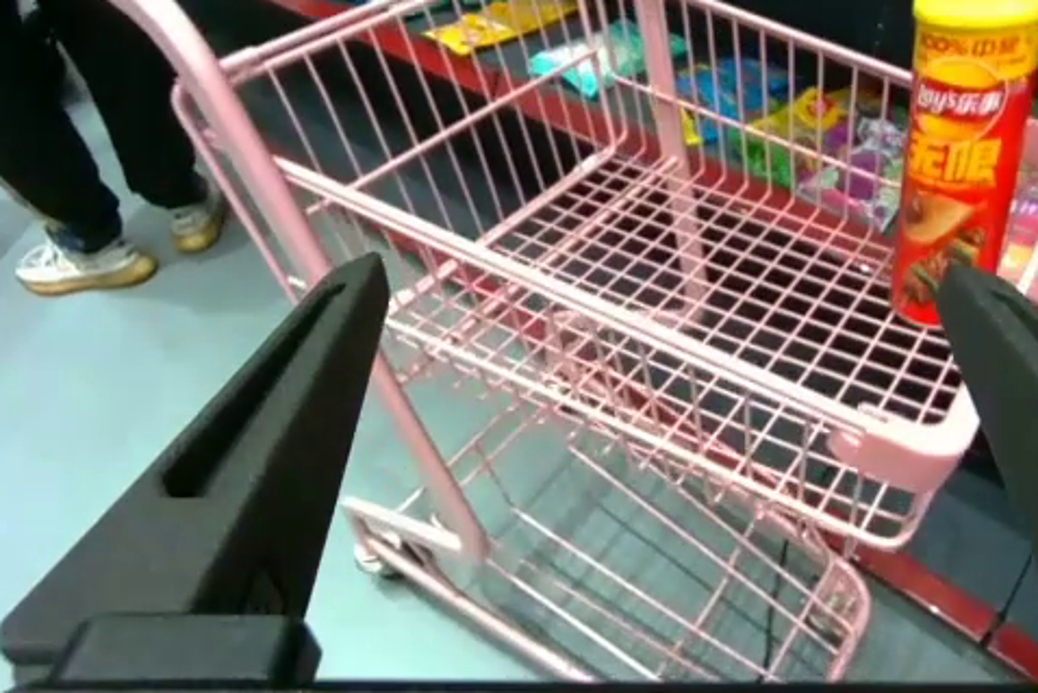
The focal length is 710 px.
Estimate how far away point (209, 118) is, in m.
0.386
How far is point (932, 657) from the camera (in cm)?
89.9
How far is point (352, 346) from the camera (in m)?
0.113
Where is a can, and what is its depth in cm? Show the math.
Location: (969, 140)
Edges: (909, 136), (1019, 161)
Apparent span = √((1019 − 909)² + (161 − 136)²) = 113 px
Real span ≈ 6.1 cm
Depth = focal length × real span / apparent span = 710 × 6.1 / 113 = 38.3 cm
